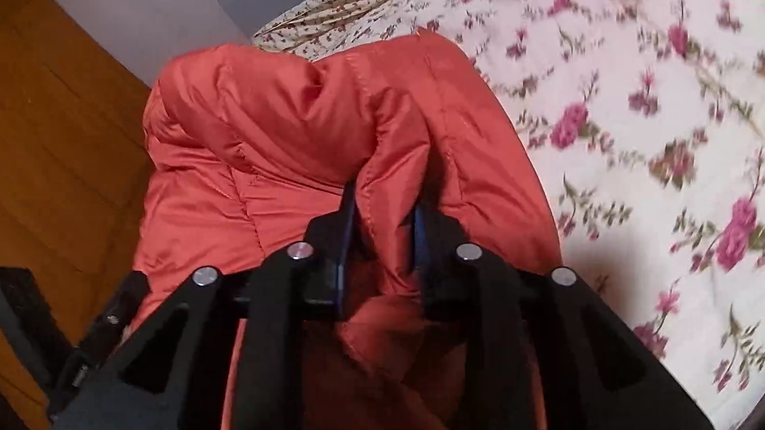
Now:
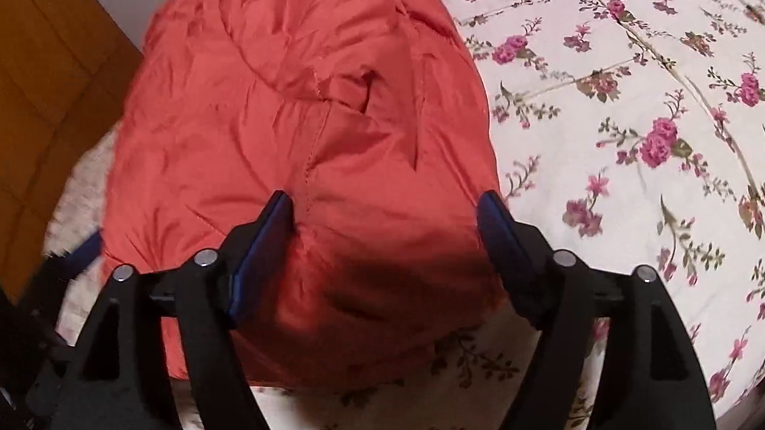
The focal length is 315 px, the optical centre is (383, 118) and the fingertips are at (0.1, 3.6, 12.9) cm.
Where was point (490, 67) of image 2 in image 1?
[550, 157]
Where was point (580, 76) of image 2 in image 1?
[652, 154]
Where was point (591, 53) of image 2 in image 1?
[661, 116]
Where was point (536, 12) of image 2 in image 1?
[591, 63]
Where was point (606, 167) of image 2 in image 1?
[678, 279]
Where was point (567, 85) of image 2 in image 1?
[638, 170]
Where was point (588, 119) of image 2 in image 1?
[662, 215]
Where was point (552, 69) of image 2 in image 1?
[620, 149]
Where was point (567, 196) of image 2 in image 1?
[635, 321]
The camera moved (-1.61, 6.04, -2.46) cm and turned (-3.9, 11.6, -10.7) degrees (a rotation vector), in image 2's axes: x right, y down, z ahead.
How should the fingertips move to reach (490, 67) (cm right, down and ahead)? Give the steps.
In image 1: (550, 157)
Lens distortion: too large to triangulate
Depth by eye ≈ 20.8 cm
Right of the camera ≈ 7.5 cm
Down from the camera ≈ -3.6 cm
From the fingertips = (right, down, depth) − fingertips = (7.5, -3.6, 20.8) − (0.1, 3.6, 12.9) = (7.4, -7.2, 7.9) cm
Between the fingers? no
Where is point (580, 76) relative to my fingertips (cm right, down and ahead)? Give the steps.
In image 1: (652, 154)
Lens distortion: too large to triangulate
Depth by eye ≈ 17.0 cm
Right of the camera ≈ 12.5 cm
Down from the camera ≈ -2.7 cm
From the fingertips = (right, down, depth) − fingertips = (12.5, -2.7, 17.0) − (0.1, 3.6, 12.9) = (12.4, -6.3, 4.1) cm
Between the fingers? no
